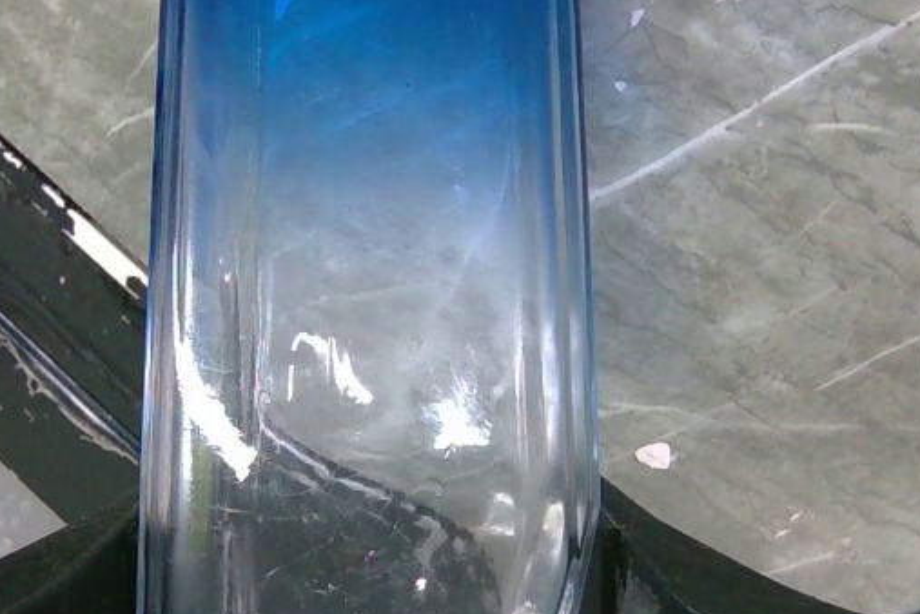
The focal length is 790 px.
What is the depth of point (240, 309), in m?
0.101
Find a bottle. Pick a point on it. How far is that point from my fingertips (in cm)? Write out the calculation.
Where the fingertips would meet: at (390, 471), depth: about 14.9 cm
Bottle: at (371, 449), depth: about 9.9 cm
Forward = object depth - fingertip depth = 9.9 - 14.9 = -5.0 cm
Right of the fingertips: about 0.0 cm
Down from the fingertips: about -0.9 cm
Distance = sqrt(forward^2 + right^2 + down^2) = sqrt((-5.0)^2 + 0.0^2 + (-0.9)^2) = 5.1 cm
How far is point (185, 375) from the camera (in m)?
0.100
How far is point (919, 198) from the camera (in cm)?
20.0
